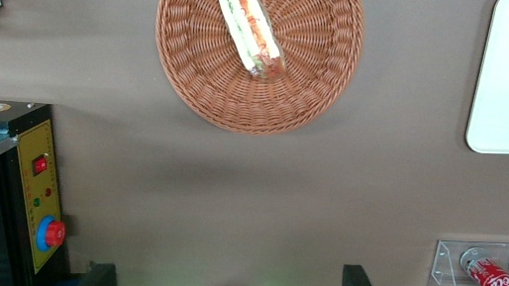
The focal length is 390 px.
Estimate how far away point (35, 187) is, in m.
0.584
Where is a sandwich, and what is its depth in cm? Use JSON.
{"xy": [251, 26], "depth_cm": 49.6}
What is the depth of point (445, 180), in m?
0.680
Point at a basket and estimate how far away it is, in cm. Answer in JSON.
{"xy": [189, 73], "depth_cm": 58.5}
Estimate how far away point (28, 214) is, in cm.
56.8
